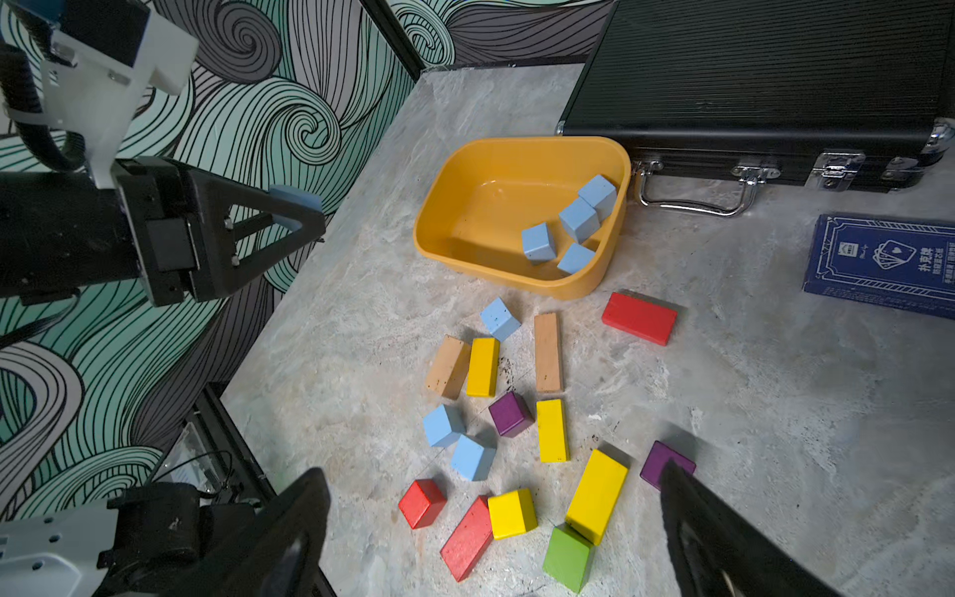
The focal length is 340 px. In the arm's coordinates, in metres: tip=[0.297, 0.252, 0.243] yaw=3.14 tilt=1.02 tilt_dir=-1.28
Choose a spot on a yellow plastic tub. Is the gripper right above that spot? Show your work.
Yellow plastic tub: at (505, 185)
Going straight down, the gripper lands at: (603, 488)
Offset right in the picture ≈ -0.078 m
Offset up in the picture ≈ 0.345 m
Picture right, in the arm's axes = (cos(yaw), sin(yaw)) = (cos(3.14), sin(3.14)) = (-1.000, 0.002)
Picture up, in the arm's axes = (-sin(yaw), cos(yaw)) = (-0.002, -1.000)
Move = offset right × picture right + offset up × picture up = -0.078 × (-1.000, 0.002) + 0.345 × (-0.002, -1.000) = (0.077, -0.345) m
Goal = tip + move = (0.297, 0.252) + (0.077, -0.345) = (0.374, -0.093) m
Length of the move = √(0.077² + (-0.345)²) = 0.353 m
Lined up (within 0.02 m)? 0.353 ≥ 0.02, so no
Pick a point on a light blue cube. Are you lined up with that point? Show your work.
Light blue cube: at (472, 458)
Going straight down, the gripper lands at: (603, 488)
Offset right in the picture ≈ -0.114 m
Offset up in the picture ≈ 0.022 m
Picture right, in the arm's axes = (cos(yaw), sin(yaw)) = (cos(3.14), sin(3.14)) = (-1.000, 0.002)
Picture up, in the arm's axes = (-sin(yaw), cos(yaw)) = (-0.002, -1.000)
Move = offset right × picture right + offset up × picture up = -0.114 × (-1.000, 0.002) + 0.022 × (-0.002, -1.000) = (0.114, -0.022) m
Goal = tip + move = (0.297, 0.252) + (0.114, -0.022) = (0.411, 0.230) m
Length of the move = √(0.114² + (-0.022)²) = 0.116 m
Lined up (within 0.02 m)? 0.116 ≥ 0.02, so no
